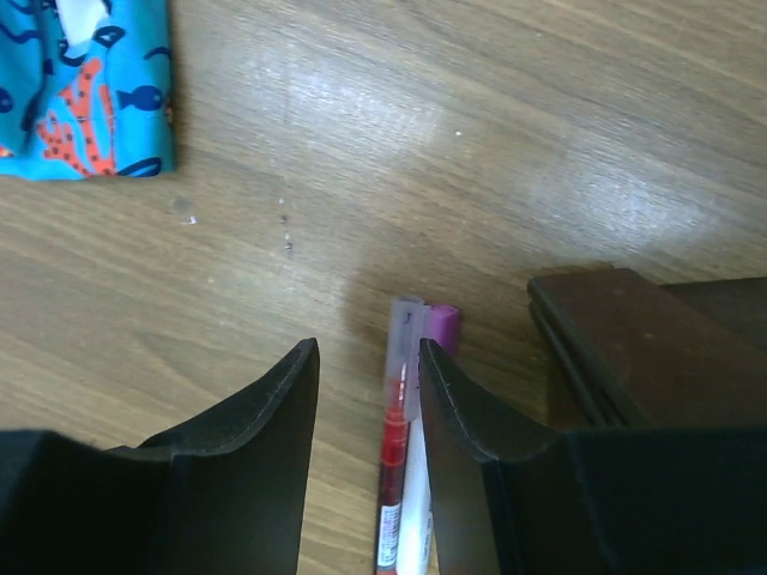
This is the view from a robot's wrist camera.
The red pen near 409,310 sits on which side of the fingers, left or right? Right.
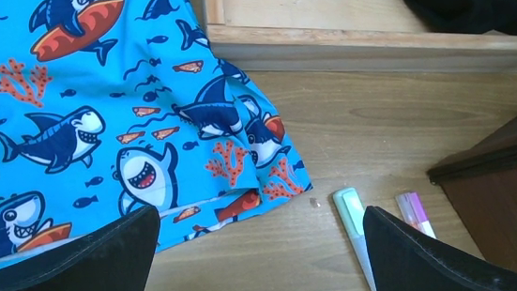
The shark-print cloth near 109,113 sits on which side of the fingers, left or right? Left.
